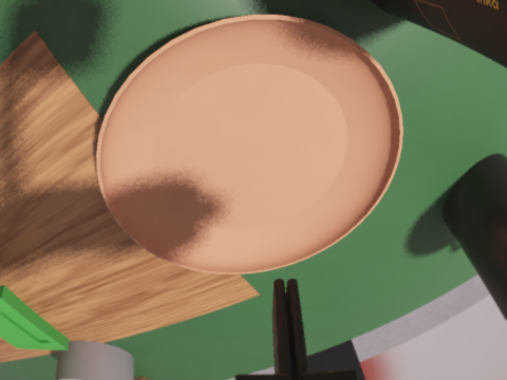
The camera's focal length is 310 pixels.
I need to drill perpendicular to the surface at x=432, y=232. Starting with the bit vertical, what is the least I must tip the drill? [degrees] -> 0°
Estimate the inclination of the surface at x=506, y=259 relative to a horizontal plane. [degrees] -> 90°
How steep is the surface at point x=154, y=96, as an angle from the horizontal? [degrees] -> 25°
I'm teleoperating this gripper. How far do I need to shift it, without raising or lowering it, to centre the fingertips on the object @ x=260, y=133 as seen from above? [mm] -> 4 mm
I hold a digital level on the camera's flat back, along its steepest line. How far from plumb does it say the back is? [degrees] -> 48°
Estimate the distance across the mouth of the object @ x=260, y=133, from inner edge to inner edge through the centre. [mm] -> 153 mm
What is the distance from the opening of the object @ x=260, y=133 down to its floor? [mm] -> 18 mm
